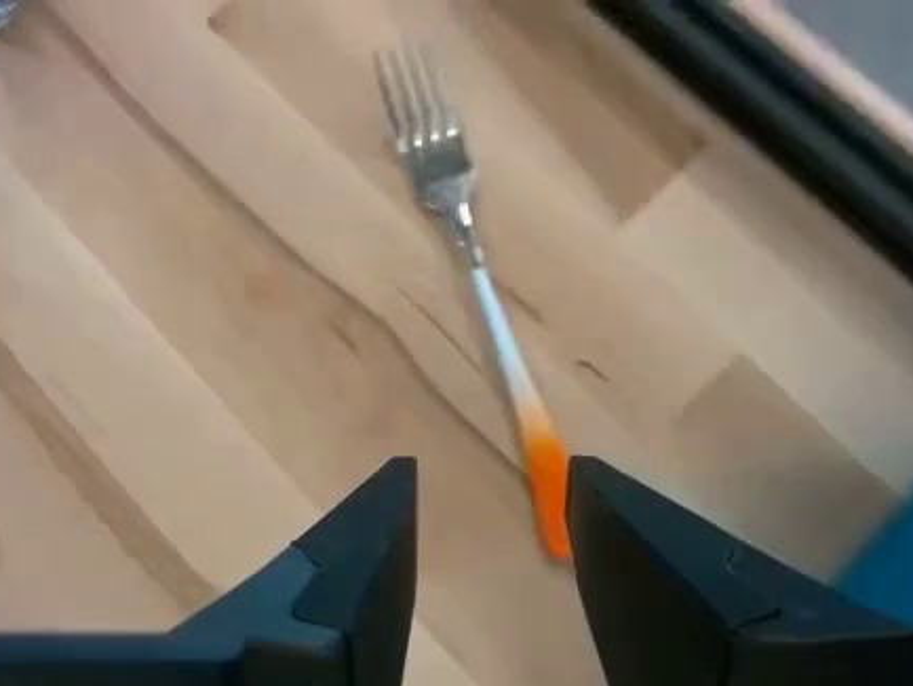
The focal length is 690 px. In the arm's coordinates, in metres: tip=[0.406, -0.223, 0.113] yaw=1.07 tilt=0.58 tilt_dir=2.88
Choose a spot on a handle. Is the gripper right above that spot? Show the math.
Handle: at (542, 450)
Where the gripper would land: (528, 508)
Gap right in the picture ~ 0.005 m
Gap up in the picture ~ 0.019 m
Picture right, in the arm's axes = (cos(yaw), sin(yaw)) = (cos(1.07), sin(1.07)) = (0.480, 0.877)
Picture up, in the arm's axes = (-sin(yaw), cos(yaw)) = (-0.877, 0.480)
Move = gap right * picture right + gap up * picture up = 0.005 * (0.480, 0.877) + 0.019 * (-0.877, 0.480) = (-0.014, 0.014) m
New position = tip + move = (0.406, -0.223) + (-0.014, 0.014) = (0.392, -0.209) m
Distance to move = sqrt((-0.014)**2 + 0.014**2) = 0.01980 m
Lined up (within 0.02 m)? 0.01980 < 0.02, so yes
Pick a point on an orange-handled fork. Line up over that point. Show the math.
Orange-handled fork: at (426, 123)
Where the gripper would land: (528, 508)
Gap right in the picture ~ -0.032 m
Gap up in the picture ~ 0.132 m
Picture right, in the arm's axes = (cos(yaw), sin(yaw)) = (cos(1.07), sin(1.07)) = (0.480, 0.877)
Picture up, in the arm's axes = (-sin(yaw), cos(yaw)) = (-0.877, 0.480)
Move = gap right * picture right + gap up * picture up = -0.032 * (0.480, 0.877) + 0.132 * (-0.877, 0.480) = (-0.131, 0.035) m
New position = tip + move = (0.406, -0.223) + (-0.131, 0.035) = (0.275, -0.188) m
Distance to move = sqrt((-0.131)**2 + 0.035**2) = 0.136 m
Lined up to begin with (within 0.02 m)? 0.136 >= 0.02, so no
